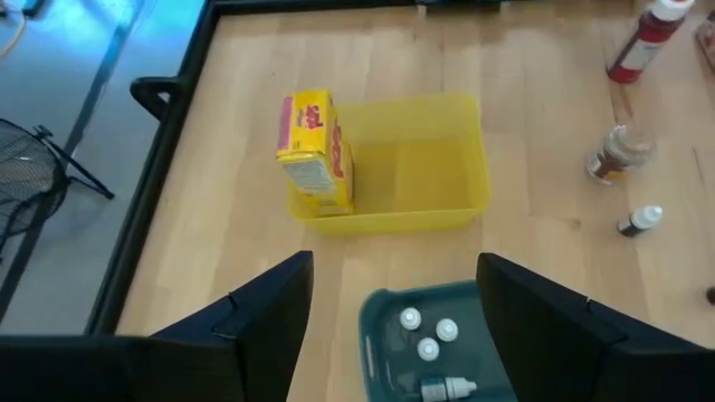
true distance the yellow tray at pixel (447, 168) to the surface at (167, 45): 1.99 meters
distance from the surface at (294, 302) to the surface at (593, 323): 0.06 meters
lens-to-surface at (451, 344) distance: 0.33 meters
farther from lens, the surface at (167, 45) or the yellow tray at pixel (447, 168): the surface at (167, 45)
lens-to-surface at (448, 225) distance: 0.36 meters
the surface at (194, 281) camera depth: 0.39 meters
